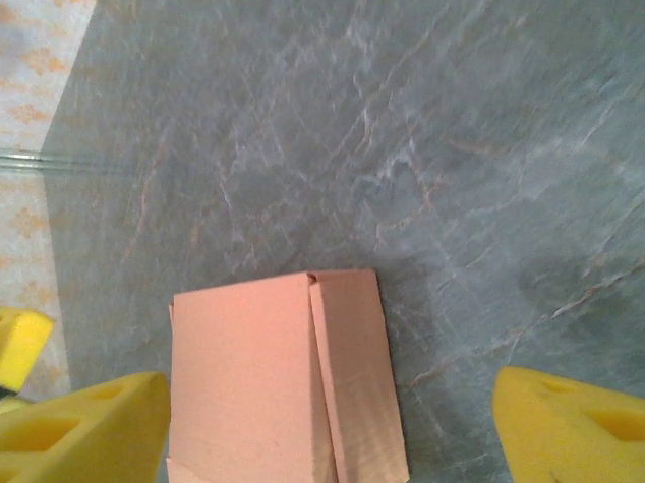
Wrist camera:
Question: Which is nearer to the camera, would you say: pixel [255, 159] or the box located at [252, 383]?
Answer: The box located at [252, 383].

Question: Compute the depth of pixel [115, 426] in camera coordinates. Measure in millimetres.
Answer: 73mm.

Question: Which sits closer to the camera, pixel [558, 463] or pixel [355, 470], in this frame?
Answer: Pixel [558, 463].

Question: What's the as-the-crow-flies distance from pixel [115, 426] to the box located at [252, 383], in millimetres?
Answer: 125mm.

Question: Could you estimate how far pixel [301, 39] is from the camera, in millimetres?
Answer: 226mm.

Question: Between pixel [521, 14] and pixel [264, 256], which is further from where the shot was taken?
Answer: Pixel [264, 256].

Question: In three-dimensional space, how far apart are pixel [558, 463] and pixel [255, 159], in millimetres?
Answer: 232mm.

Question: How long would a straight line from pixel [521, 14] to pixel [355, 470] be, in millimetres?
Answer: 189mm.

